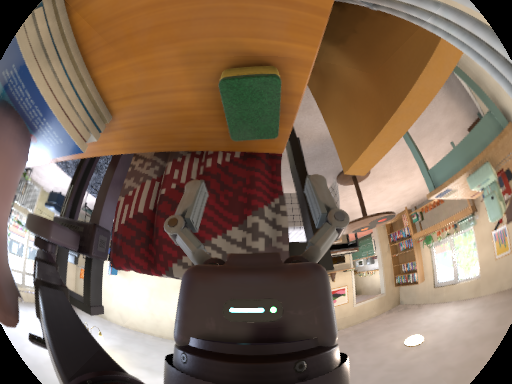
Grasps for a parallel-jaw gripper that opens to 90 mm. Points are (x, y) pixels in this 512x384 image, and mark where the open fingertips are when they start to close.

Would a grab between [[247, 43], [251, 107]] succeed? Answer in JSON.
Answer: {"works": false, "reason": "finger_hits_object"}

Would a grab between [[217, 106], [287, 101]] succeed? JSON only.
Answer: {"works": true}

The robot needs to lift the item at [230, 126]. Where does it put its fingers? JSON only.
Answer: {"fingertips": [[218, 104], [286, 100]]}

